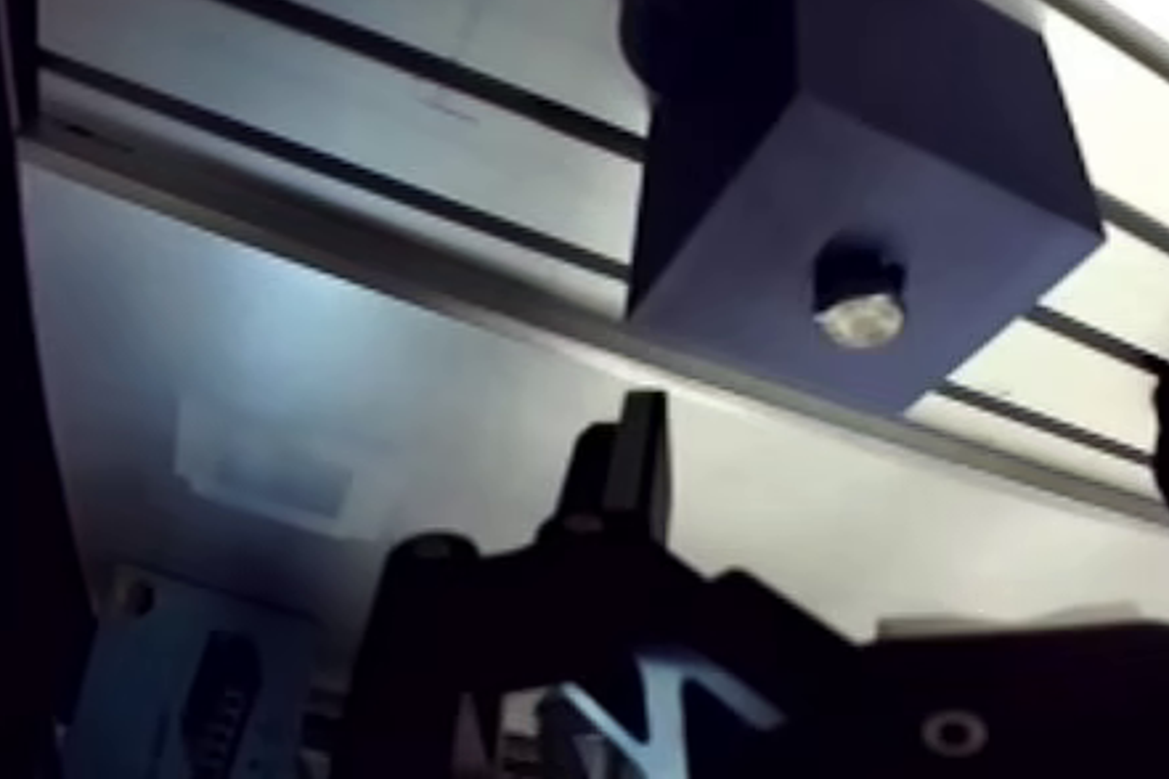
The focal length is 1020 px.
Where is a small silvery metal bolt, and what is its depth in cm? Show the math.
Location: (860, 308)
Edge pixels: (815, 321), (902, 321)
Size in pixels = 902 - 815 = 87 px
Real size ≈ 1.8 cm
Depth = focal length × real size / size in pixels = 1020 × 1.8 / 87 = 21.1 cm
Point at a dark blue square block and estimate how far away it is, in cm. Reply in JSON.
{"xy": [841, 181], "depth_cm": 18.8}
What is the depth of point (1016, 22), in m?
0.238
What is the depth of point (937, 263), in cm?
20.4
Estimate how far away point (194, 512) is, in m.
0.440
